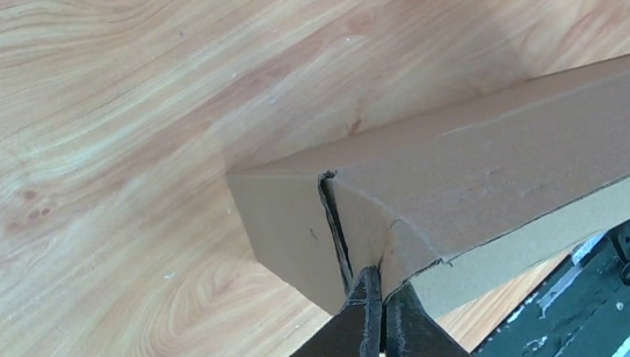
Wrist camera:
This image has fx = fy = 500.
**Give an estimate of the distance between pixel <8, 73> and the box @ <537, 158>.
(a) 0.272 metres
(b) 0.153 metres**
a

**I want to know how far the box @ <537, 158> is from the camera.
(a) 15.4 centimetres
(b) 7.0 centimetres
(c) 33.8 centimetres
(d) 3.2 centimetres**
a

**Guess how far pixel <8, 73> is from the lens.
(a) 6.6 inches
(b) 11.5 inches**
b

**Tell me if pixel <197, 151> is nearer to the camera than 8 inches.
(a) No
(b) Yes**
a

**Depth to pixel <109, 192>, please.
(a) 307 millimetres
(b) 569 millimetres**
a

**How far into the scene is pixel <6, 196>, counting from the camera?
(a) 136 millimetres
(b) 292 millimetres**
b

